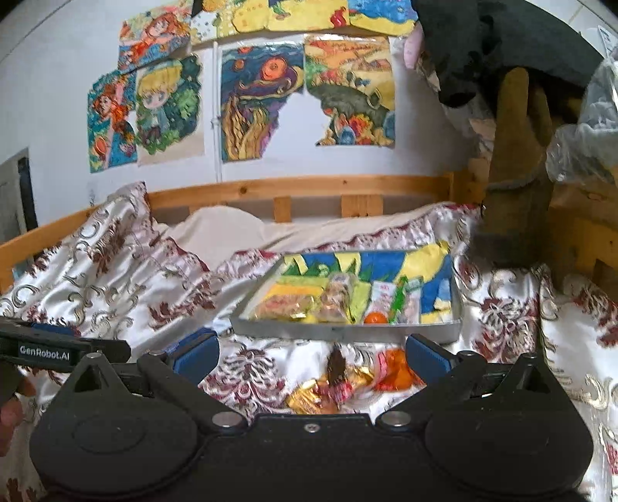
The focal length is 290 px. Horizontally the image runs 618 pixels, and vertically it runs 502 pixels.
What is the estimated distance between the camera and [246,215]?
757 mm

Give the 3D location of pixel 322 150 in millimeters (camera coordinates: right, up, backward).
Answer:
(30, 342, -803)

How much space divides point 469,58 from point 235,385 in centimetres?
64.0

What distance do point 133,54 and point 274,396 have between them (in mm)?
1127

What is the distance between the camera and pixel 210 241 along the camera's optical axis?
2.334 ft

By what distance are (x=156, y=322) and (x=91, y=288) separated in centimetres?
19.0

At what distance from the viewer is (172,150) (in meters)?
0.798

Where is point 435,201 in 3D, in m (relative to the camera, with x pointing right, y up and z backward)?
(0.363, 0.193, -0.783)

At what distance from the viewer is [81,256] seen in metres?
0.464

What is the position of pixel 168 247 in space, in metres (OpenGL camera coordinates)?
(-0.351, 0.047, -0.642)

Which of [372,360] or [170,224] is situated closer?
[372,360]

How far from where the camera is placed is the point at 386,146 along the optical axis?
2.596ft

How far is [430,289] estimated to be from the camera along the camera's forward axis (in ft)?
1.567

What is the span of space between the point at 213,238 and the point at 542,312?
2.356 ft

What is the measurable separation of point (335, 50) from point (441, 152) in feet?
1.473

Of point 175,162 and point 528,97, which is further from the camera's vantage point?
point 175,162

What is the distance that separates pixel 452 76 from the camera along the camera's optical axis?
0.387 m

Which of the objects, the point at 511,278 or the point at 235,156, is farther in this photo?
the point at 235,156

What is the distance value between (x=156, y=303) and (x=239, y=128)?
0.566 metres

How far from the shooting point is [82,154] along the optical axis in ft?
2.584

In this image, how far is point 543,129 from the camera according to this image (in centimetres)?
32.9

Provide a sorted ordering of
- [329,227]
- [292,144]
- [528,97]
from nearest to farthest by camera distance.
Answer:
[528,97]
[329,227]
[292,144]

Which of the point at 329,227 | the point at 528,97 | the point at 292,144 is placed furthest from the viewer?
the point at 292,144
